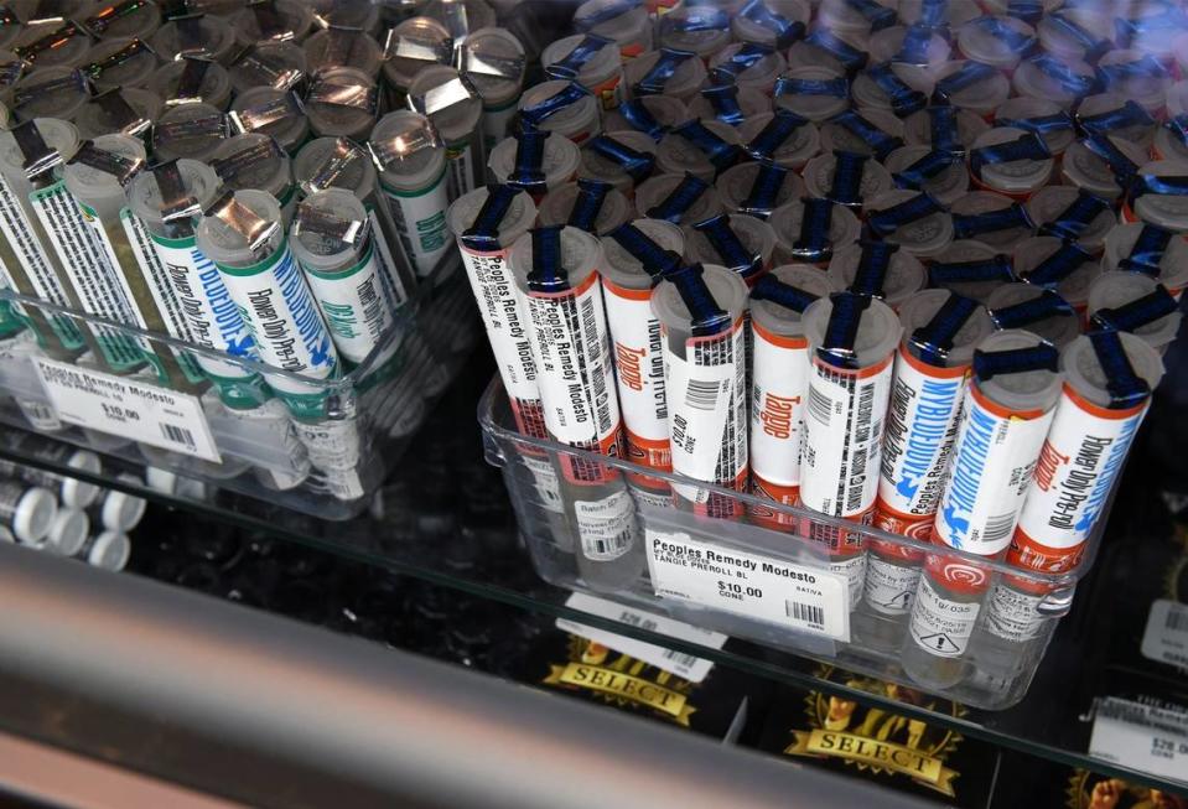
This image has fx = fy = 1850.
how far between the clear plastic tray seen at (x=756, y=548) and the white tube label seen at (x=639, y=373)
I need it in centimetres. 5.4 cm
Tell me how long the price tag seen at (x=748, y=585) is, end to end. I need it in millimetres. 49 mm
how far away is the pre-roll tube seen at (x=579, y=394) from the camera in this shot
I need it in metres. 0.423 m
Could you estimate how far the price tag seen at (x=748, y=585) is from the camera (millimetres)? 444 mm
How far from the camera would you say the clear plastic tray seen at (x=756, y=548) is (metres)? 0.437 m
